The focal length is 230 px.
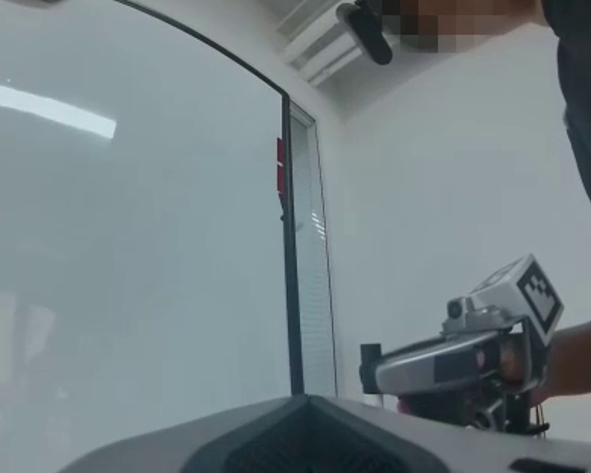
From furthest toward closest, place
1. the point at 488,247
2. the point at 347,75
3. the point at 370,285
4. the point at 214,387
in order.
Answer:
the point at 347,75 > the point at 370,285 > the point at 488,247 > the point at 214,387

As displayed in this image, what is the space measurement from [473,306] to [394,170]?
1.04 meters

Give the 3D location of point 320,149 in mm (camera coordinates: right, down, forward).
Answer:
(122, -445, 1156)

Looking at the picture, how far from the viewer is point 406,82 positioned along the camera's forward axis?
4.075 feet

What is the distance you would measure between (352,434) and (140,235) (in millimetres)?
231

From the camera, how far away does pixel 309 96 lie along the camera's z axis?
4.360 ft

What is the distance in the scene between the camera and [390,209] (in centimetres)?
103.2

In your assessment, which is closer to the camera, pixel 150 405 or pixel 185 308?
pixel 150 405

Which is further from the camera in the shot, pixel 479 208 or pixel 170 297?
pixel 479 208

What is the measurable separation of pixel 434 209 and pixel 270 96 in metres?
0.79

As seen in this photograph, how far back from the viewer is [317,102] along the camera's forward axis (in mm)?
1364

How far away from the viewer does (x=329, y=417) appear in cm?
7.4

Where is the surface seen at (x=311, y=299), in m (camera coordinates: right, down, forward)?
(0.053, 0.211, 0.748)

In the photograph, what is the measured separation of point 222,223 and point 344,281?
0.72 metres

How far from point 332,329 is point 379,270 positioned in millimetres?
362

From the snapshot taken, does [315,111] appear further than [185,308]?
Yes

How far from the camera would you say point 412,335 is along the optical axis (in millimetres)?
757

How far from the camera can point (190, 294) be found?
0.696 feet

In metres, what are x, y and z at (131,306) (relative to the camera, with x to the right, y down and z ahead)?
(-0.145, 0.056, 0.171)

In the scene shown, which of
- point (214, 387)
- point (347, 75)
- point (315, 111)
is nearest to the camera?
point (214, 387)

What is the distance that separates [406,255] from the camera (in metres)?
0.90

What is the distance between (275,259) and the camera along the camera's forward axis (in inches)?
11.82

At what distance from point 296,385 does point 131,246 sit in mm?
231
